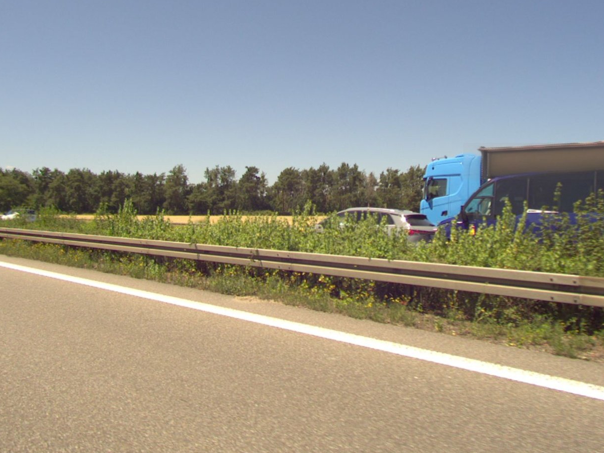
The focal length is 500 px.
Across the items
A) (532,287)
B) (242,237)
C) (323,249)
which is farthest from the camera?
(242,237)

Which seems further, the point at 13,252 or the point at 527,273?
the point at 13,252

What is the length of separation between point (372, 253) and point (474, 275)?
1448 millimetres

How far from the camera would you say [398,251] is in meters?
7.08

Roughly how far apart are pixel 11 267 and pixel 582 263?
11545 millimetres

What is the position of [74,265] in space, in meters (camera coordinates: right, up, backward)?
(-5.25, -0.88, -11.36)

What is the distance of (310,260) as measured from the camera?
761cm

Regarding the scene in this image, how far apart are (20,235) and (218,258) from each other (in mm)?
9252

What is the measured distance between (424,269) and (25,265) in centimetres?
980

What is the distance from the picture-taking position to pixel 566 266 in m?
5.46

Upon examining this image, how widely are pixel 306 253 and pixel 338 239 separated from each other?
79 centimetres

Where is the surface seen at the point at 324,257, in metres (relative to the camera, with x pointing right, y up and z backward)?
(0.33, -0.43, -7.30)

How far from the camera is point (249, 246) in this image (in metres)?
8.61

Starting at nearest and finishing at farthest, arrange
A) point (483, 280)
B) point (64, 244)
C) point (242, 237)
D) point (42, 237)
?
point (483, 280) → point (242, 237) → point (64, 244) → point (42, 237)

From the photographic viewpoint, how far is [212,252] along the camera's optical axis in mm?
8963

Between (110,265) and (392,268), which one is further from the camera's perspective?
(110,265)

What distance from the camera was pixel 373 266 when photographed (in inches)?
271

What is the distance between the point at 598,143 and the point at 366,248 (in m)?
12.6

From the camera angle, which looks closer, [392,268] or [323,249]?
[392,268]

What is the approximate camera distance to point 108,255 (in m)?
12.2

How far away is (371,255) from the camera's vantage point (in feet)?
24.7

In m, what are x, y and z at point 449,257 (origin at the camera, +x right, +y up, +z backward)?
(2.07, -0.41, -7.09)

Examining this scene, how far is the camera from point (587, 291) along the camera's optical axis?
5.22 meters
